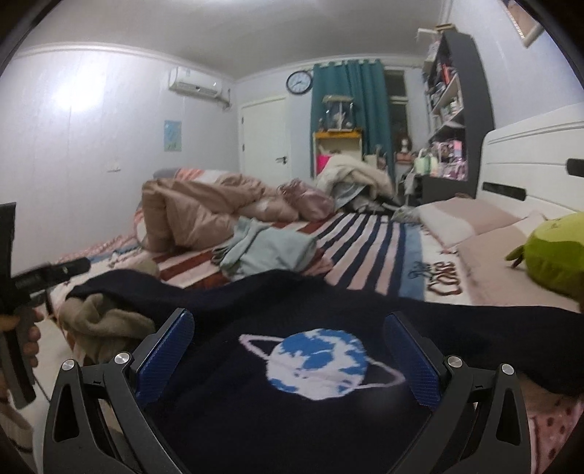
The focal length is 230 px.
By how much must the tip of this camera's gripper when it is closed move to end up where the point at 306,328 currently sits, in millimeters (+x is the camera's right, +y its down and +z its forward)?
(28, 100, 229)

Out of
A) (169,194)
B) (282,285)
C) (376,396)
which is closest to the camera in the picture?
(376,396)

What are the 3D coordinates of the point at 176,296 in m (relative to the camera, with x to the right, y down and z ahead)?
(-0.191, 0.085, 0.344)

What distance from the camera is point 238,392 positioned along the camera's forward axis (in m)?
0.237

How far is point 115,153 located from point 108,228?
2.597ft

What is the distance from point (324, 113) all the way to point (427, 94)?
1431mm

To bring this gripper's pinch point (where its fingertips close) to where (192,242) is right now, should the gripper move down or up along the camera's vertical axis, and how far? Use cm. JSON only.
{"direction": "up", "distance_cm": 5.3}

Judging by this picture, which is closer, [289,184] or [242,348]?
[242,348]

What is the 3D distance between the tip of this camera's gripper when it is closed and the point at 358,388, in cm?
19.3

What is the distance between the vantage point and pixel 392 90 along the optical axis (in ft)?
7.517

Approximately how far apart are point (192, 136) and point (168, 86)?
834mm

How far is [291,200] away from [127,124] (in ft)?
7.114

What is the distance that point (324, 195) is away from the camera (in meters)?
1.195

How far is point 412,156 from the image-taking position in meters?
2.418

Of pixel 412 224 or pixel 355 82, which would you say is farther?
pixel 355 82

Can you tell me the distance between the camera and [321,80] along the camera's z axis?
2.533 metres

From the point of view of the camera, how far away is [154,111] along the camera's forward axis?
197.8 cm

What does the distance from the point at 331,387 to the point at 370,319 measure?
0.520 feet

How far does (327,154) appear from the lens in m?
2.813

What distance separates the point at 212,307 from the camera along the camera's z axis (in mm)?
352

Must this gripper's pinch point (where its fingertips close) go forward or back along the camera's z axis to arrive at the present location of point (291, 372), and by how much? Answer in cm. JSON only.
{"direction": "forward", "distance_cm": 14.2}

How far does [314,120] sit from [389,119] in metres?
1.034

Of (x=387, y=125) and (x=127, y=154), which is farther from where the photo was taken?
(x=387, y=125)

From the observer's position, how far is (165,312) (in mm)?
299

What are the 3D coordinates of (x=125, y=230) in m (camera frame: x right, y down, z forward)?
(-1.763, -0.172, 1.970)

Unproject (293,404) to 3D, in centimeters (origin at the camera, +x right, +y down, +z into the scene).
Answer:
(0.5, 18.5, 21.7)

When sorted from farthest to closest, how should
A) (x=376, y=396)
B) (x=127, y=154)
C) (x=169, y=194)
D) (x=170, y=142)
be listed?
(x=170, y=142), (x=127, y=154), (x=169, y=194), (x=376, y=396)
